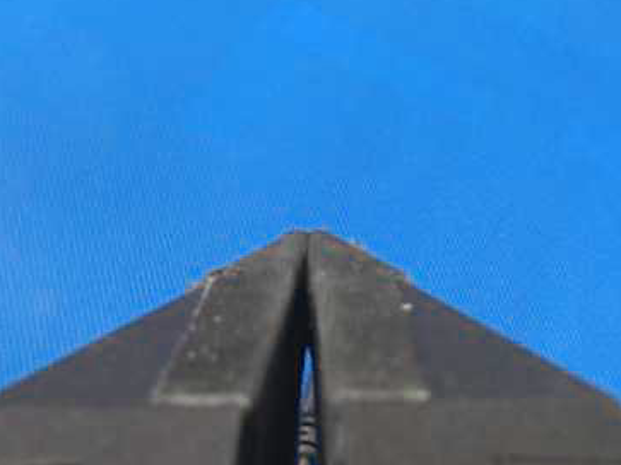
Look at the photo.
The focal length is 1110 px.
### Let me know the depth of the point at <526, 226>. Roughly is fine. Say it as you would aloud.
thirty centimetres

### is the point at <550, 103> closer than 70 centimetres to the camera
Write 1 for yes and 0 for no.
1

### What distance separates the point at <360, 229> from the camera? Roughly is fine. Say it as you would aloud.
twenty-nine centimetres

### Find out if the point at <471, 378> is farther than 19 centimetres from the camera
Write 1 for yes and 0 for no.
0

